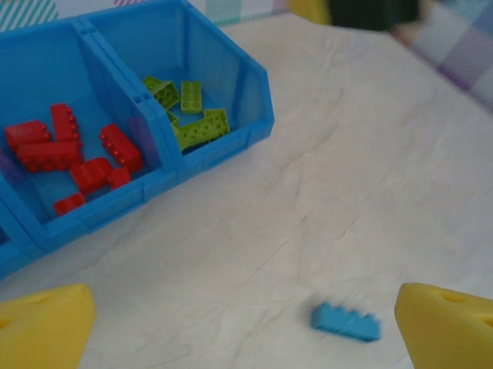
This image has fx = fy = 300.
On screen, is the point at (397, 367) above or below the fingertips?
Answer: Below.
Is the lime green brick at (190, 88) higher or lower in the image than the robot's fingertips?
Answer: Higher.
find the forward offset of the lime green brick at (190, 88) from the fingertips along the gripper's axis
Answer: 0.429 meters.
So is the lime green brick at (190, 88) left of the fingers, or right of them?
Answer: Left.
